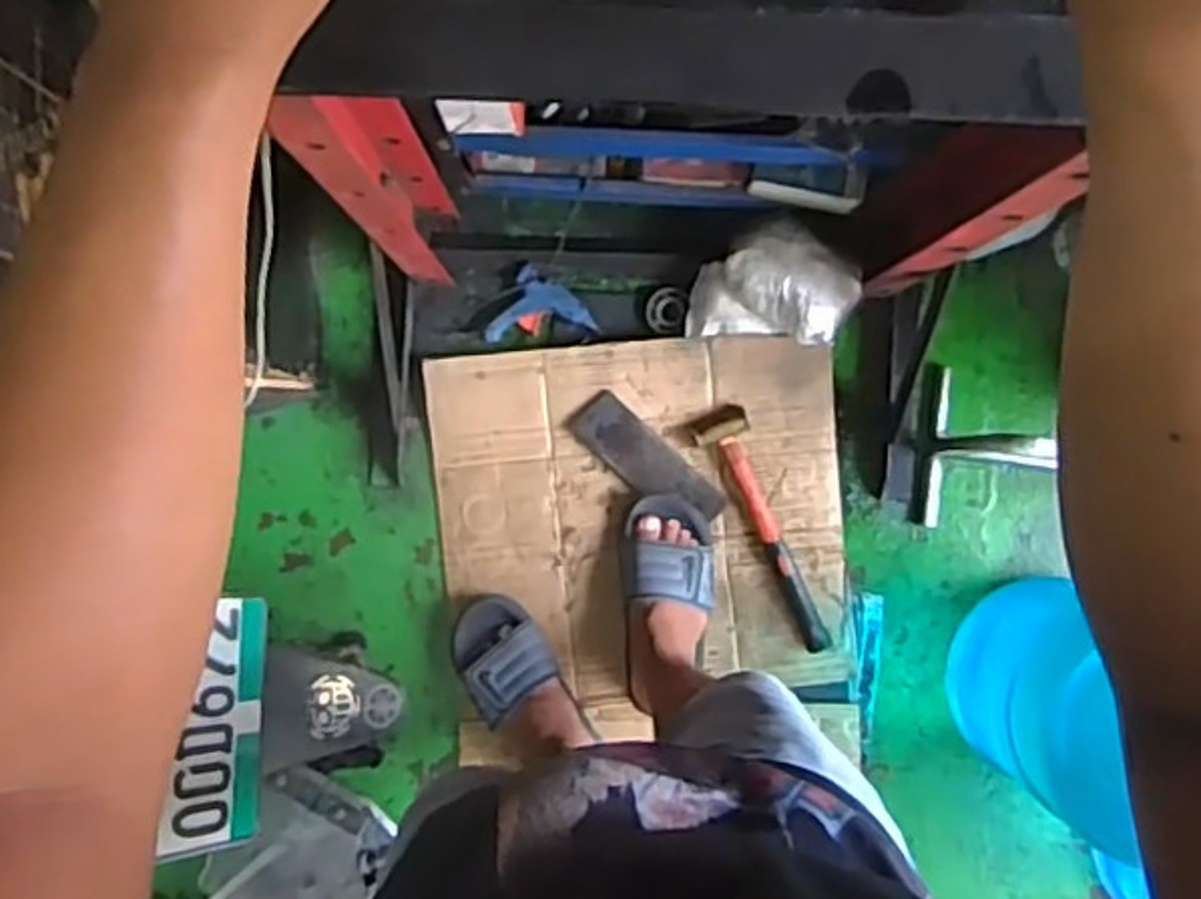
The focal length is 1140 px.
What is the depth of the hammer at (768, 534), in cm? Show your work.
Opposite edges: (709, 410), (828, 648)
True span across the line of sight: about 33.4 cm
Apparent span = sqrt((828 - 709)^2 + (648 - 410)^2) = 266 px
Depth = focal length * true span / apparent span = 1140 * 33.4 / 266 = 143.1 cm
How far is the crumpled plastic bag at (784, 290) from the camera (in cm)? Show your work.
Opposite edges: (691, 289), (862, 289)
True span across the line of sight: about 21.0 cm
Apparent span = 862 - 691 = 171 px
Depth = focal length * true span / apparent span = 1140 * 21.0 / 171 = 140.0 cm
